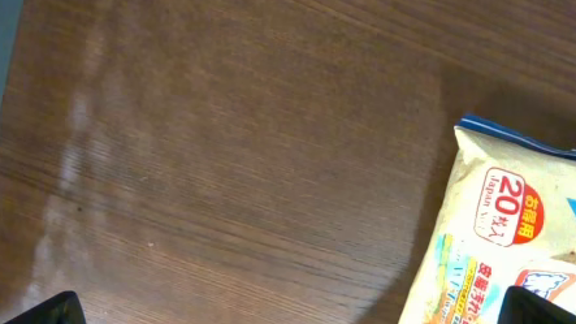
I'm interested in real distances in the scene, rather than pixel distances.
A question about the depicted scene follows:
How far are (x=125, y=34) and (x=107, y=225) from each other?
12.3cm

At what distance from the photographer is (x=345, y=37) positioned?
244 millimetres

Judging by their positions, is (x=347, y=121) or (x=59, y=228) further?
(x=59, y=228)

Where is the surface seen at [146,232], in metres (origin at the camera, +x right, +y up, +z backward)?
(-0.093, -0.046, -0.279)

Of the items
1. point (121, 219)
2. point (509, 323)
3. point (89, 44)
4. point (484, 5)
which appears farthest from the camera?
point (121, 219)

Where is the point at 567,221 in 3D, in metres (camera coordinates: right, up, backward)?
(0.142, -0.030, -0.210)

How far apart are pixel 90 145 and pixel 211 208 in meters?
0.09

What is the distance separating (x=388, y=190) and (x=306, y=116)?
0.07 m

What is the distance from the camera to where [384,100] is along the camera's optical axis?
25.0cm

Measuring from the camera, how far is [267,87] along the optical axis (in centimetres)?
25.3

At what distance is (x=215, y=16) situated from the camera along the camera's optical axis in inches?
9.73

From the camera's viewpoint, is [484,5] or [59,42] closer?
[484,5]

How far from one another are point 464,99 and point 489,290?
0.11 metres

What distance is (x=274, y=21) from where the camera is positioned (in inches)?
9.66

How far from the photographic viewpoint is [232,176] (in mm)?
267

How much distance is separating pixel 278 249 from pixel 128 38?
16.0cm

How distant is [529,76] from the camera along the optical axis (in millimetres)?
240

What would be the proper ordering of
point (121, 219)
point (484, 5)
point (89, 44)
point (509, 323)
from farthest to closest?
point (121, 219)
point (89, 44)
point (484, 5)
point (509, 323)

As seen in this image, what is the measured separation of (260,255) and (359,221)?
0.07 meters

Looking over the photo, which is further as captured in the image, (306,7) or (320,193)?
(320,193)

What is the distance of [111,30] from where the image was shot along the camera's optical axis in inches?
9.99

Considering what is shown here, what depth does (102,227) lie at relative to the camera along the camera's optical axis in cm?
28.1

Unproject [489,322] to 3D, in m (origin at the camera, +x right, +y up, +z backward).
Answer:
(0.110, -0.087, -0.226)
